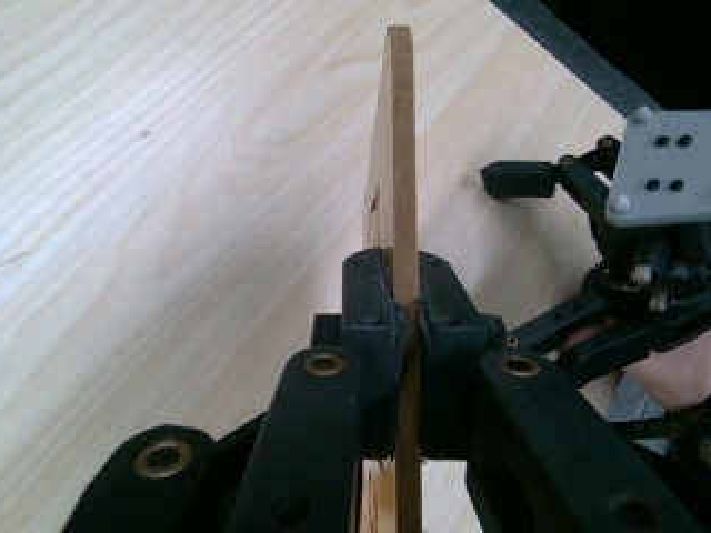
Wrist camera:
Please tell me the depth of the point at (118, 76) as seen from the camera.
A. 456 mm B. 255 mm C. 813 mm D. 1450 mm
B.
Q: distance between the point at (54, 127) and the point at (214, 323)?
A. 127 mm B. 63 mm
A.
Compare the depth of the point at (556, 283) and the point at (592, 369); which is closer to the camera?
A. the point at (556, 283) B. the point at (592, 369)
B.
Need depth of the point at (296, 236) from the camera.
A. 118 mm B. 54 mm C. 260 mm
C.
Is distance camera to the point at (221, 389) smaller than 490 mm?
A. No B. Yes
B.
